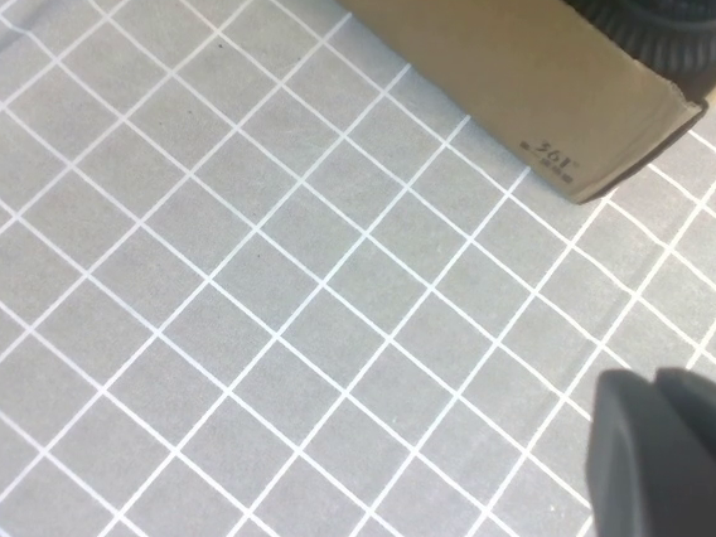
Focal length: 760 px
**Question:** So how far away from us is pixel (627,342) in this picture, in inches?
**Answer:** approx. 17.4 inches

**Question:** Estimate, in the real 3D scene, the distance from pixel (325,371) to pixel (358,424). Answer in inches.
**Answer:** approx. 1.3 inches

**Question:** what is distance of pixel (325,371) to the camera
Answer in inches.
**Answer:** approx. 16.0 inches

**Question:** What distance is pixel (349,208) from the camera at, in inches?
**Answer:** approx. 17.1 inches

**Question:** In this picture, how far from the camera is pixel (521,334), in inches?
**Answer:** approx. 17.0 inches

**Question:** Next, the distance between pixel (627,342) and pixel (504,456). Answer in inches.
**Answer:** approx. 4.0 inches

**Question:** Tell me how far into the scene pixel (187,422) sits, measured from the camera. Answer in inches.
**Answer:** approx. 15.2 inches

